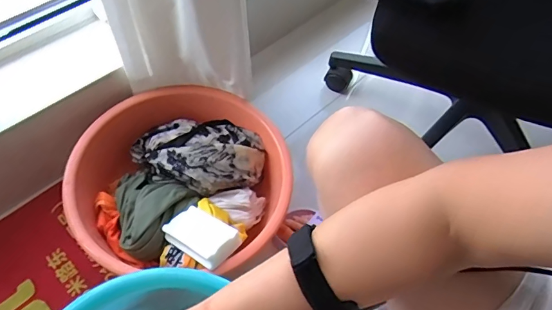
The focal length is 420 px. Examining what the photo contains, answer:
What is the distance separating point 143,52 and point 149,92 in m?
0.099

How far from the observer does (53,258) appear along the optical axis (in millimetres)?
723

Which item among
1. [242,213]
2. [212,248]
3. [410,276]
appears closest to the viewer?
[410,276]

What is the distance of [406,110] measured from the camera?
949 mm

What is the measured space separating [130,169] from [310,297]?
67.5 centimetres

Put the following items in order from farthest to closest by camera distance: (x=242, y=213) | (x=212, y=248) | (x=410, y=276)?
(x=242, y=213) > (x=212, y=248) > (x=410, y=276)

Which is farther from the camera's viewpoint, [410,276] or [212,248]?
[212,248]

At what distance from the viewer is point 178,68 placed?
28.90 inches

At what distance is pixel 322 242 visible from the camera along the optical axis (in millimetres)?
314

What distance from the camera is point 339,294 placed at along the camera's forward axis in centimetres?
31.2

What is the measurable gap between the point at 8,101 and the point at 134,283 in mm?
457

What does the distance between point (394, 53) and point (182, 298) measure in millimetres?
444

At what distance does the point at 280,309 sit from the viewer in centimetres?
31.4

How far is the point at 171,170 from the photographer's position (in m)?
0.711

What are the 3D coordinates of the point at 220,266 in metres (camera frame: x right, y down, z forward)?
(-0.082, 0.165, 0.616)

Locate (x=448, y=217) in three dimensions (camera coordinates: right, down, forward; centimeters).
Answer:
(11.7, 4.2, 28.1)

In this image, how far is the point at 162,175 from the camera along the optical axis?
0.739 meters

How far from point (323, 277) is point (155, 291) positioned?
0.362 meters

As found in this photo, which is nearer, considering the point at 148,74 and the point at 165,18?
the point at 165,18

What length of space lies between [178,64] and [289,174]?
27.4 cm

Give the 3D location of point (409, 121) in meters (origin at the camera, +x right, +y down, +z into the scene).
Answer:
(0.314, -0.078, 0.978)

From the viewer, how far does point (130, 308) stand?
0.593 meters
